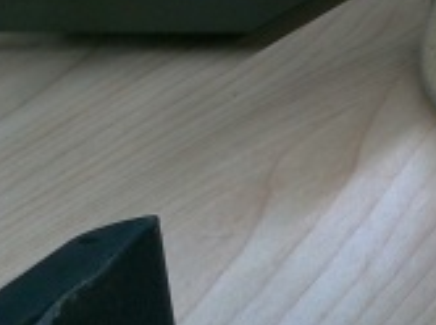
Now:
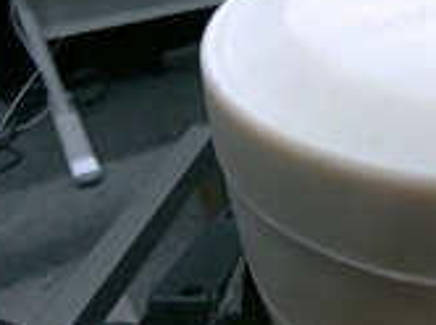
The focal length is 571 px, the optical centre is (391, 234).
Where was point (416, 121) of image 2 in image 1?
out of view
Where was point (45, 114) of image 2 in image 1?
out of view
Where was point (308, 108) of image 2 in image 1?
out of view
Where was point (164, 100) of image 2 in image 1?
out of view
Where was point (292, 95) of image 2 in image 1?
out of view
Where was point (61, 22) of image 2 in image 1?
out of view
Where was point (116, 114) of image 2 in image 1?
out of view
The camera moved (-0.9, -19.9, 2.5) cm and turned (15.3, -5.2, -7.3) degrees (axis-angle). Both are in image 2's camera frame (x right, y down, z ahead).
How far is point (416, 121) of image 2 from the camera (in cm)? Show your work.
In image 1: out of view, so can't triangulate
Depth ≈ 5.2 cm
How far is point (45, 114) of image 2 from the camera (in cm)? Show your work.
In image 1: out of view, so can't triangulate
Depth ≈ 181.3 cm
